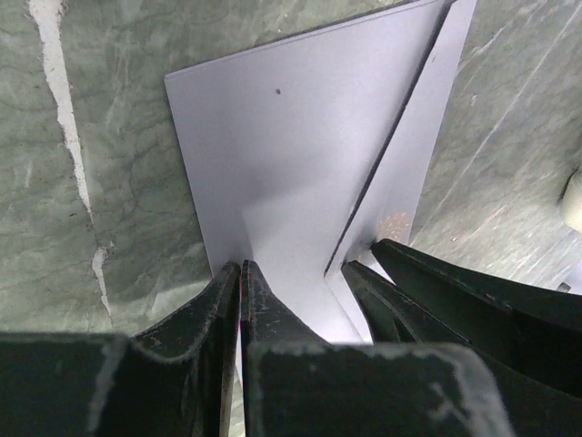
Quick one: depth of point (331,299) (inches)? 8.1 inches
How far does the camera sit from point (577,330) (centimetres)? 12.4 centimetres
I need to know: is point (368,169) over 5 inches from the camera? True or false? True
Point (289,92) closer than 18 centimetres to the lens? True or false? True
